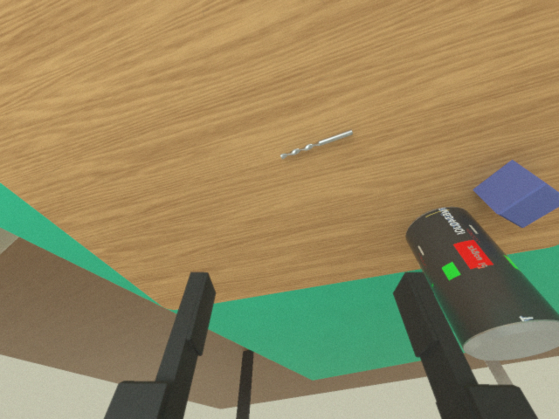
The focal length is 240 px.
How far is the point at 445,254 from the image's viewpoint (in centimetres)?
21.3

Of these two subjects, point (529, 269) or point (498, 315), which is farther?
point (529, 269)

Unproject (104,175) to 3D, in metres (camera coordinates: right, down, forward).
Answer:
(-0.161, -0.031, 0.222)

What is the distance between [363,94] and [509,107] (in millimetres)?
113

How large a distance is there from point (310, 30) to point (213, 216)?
0.18 m

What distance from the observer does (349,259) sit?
1.002ft

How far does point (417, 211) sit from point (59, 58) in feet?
1.05

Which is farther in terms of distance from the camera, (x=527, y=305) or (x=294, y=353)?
(x=294, y=353)

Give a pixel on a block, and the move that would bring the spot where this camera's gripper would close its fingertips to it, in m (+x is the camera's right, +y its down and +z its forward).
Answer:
(518, 195), offset (0.181, -0.050, 0.071)

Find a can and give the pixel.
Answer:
[481,288]

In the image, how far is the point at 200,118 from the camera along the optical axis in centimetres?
18.8

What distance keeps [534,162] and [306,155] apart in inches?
7.96

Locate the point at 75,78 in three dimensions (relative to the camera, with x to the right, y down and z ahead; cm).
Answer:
(-14.3, -9.1, 16.9)

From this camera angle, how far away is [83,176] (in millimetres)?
223

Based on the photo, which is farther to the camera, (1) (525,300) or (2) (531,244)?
(2) (531,244)

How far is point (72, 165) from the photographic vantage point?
0.706ft

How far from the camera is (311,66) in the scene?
165 mm

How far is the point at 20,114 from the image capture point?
0.609ft

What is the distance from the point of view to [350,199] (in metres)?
0.24
